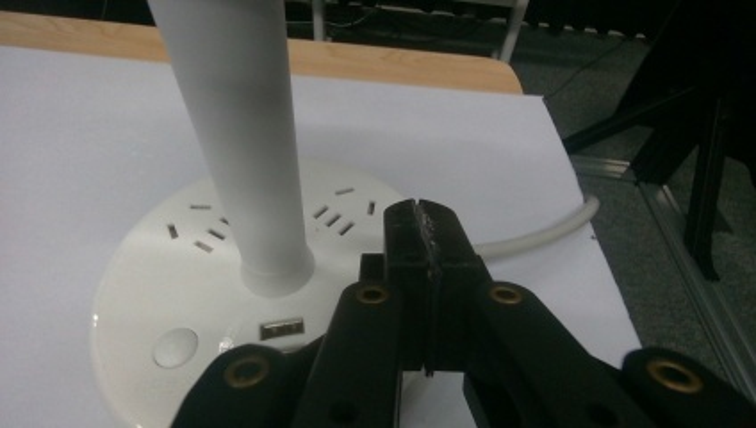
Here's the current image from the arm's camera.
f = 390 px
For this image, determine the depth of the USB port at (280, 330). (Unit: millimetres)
119 millimetres
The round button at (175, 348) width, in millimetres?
12 millimetres
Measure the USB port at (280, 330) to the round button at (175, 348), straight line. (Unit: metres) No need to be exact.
0.03 metres
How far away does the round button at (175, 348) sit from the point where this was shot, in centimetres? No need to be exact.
11 centimetres
